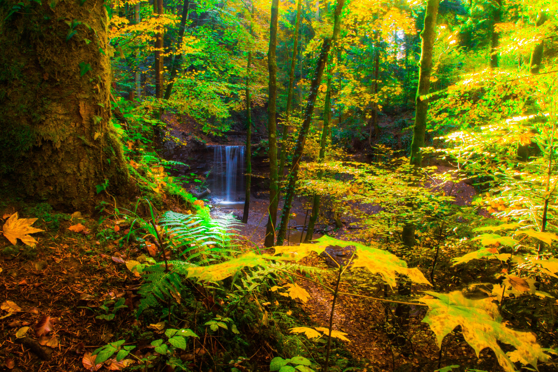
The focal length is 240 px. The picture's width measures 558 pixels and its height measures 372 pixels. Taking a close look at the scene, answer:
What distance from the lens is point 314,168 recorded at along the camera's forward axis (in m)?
7.12

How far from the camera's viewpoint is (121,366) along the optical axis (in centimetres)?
120

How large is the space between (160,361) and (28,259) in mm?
1160

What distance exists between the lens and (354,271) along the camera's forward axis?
10.9ft

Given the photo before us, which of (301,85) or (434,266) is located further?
(301,85)

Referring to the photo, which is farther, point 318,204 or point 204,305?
point 318,204

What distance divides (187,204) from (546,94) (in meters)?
4.15

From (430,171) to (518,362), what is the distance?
11.3 feet

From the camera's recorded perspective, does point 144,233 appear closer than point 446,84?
Yes

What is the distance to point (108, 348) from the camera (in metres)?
1.21

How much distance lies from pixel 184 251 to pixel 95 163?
4.26 feet

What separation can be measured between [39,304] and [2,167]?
1.25m

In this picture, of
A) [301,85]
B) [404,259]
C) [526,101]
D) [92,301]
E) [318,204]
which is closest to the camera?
[92,301]

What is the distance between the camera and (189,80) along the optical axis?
971cm

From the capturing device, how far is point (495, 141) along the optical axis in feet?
9.84

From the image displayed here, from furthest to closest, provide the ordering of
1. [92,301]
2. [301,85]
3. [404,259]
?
1. [301,85]
2. [404,259]
3. [92,301]

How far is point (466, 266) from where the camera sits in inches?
104

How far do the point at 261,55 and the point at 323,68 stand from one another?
11.1 meters

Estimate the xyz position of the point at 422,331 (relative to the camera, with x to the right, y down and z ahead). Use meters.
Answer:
(1.73, 1.75, 2.94)

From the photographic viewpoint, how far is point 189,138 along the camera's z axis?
62.7 ft

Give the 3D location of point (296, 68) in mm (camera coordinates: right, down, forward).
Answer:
(1607, -10835, 22578)

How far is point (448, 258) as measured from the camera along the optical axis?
2.98 meters

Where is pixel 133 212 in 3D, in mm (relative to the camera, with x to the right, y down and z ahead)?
(-1416, 253, 2373)
